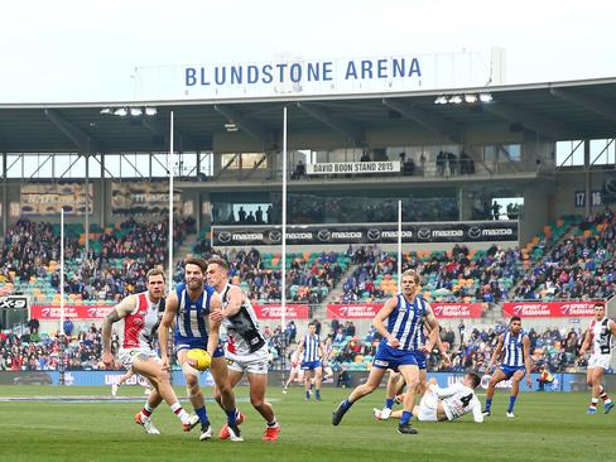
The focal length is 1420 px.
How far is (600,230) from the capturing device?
70.3 meters

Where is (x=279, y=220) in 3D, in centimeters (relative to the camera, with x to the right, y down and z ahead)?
(-153, -58, 7636)

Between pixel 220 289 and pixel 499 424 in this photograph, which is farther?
pixel 499 424

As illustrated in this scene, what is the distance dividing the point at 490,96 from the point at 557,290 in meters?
9.78

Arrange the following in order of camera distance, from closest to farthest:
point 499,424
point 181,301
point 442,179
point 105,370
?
point 181,301 < point 499,424 < point 105,370 < point 442,179

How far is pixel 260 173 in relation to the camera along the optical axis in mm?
76846

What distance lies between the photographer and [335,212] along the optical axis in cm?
7534

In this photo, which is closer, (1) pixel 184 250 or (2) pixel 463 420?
(2) pixel 463 420

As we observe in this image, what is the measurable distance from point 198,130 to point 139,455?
62.5 metres

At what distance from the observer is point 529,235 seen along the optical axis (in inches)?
2856

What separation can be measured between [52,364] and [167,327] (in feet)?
153

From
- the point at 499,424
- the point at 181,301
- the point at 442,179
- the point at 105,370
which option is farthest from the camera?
the point at 442,179

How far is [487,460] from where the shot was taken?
1614 centimetres

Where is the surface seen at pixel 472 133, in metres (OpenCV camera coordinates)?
(8.58, -5.10, 73.94)

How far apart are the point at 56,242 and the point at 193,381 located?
2411 inches

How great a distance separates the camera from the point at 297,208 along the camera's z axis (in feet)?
248

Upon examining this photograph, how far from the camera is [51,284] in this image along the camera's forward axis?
73.3 meters

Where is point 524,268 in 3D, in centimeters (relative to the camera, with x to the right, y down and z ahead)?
(1044, 180, 6847)

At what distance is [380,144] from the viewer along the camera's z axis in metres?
75.3

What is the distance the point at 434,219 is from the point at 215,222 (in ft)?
40.0

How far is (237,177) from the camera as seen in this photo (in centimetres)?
7745

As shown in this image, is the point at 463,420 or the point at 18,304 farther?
the point at 18,304

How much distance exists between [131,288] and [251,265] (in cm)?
625
